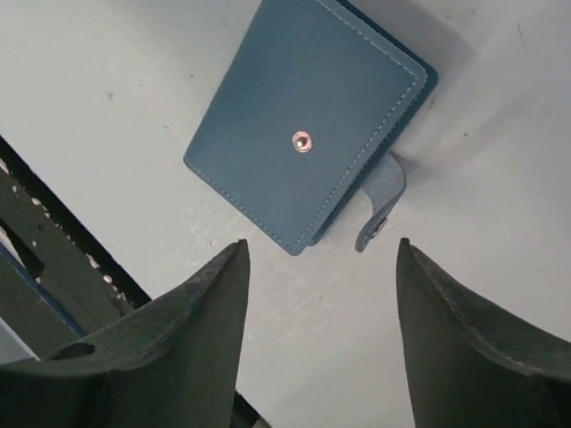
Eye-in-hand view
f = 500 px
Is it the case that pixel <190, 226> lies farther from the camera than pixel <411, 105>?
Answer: Yes
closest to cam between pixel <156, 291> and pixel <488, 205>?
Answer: Pixel <488, 205>
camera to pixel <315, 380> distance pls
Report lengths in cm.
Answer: 28.4 centimetres
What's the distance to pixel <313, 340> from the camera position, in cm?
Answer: 27.3 centimetres
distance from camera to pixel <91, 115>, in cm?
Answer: 28.1 centimetres
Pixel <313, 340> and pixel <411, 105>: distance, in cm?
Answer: 14.6 centimetres
